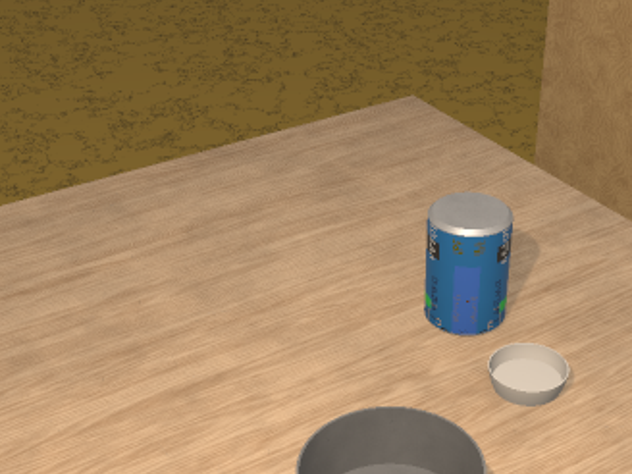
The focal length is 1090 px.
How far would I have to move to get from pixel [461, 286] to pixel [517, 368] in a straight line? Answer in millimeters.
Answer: 85 mm
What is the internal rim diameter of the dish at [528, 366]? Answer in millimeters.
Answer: 65 mm
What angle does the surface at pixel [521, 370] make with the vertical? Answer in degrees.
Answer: 90 degrees
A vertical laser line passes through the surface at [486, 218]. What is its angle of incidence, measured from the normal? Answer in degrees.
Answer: 1 degree
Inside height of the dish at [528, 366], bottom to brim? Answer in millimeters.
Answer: 14 mm
